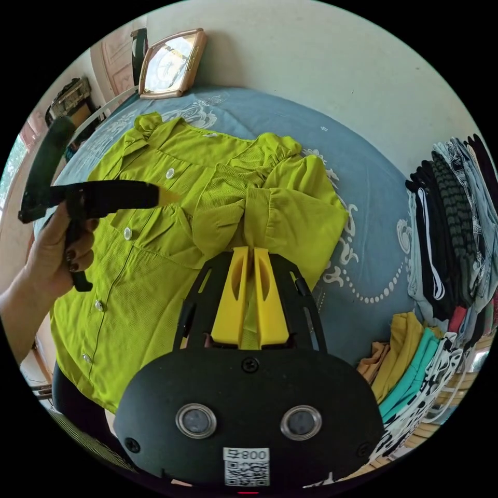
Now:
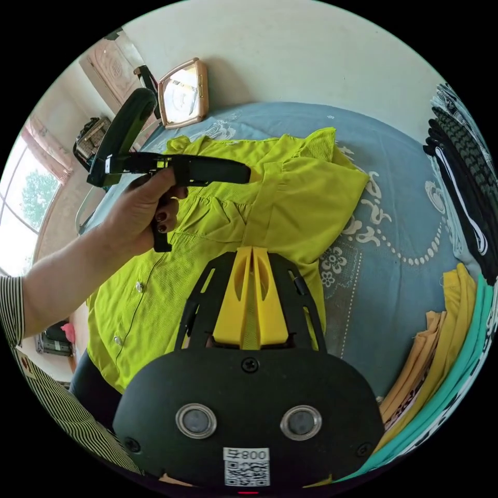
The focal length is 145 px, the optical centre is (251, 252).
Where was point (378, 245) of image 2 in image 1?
[341, 285]
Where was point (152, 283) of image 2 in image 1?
[113, 304]
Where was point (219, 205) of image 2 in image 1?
[186, 220]
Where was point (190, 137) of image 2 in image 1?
[163, 114]
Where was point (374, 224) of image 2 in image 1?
[342, 264]
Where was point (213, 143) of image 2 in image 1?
[187, 130]
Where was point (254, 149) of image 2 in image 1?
[234, 149]
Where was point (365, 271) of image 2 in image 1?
[326, 309]
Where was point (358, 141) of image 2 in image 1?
[345, 165]
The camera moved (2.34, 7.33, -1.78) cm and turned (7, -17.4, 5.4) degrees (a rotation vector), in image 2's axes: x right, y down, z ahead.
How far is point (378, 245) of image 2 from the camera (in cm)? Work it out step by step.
In image 1: (341, 285)
Lens distortion: too large to triangulate
Depth ≈ 17.5 cm
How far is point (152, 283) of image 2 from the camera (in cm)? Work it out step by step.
In image 1: (113, 304)
Lens distortion: too large to triangulate
Depth ≈ 24.4 cm
